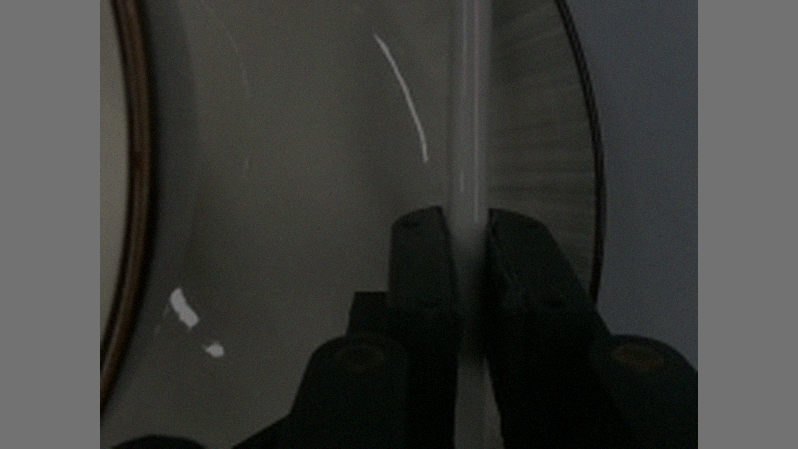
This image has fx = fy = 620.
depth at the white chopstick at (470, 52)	84 millimetres
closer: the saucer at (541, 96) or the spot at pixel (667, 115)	the saucer at (541, 96)
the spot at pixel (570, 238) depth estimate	93 millimetres
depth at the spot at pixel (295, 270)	108 millimetres
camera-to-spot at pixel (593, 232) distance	91 millimetres
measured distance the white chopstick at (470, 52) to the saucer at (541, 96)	13 millimetres
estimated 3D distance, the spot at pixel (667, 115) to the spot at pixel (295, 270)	89 millimetres
